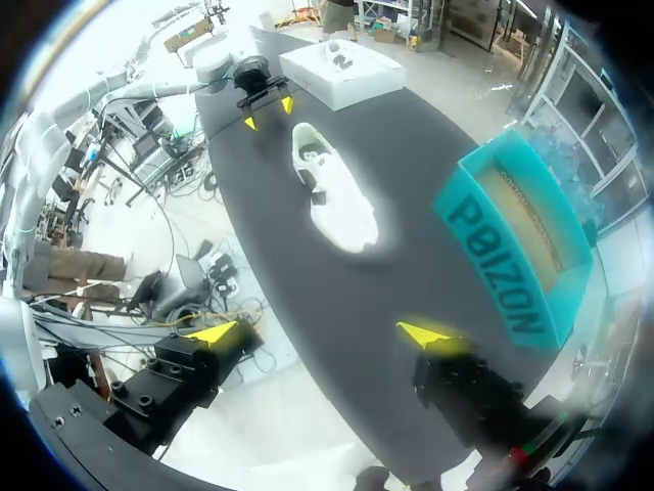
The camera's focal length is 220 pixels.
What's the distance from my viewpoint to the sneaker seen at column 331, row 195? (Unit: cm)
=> 37.0
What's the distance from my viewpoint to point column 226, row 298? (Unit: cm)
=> 109.4
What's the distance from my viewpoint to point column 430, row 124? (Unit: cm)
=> 49.9
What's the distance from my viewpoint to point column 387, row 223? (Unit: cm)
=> 43.3
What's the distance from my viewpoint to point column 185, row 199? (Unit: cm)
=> 151.1
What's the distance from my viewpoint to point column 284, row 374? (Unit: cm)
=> 103.7
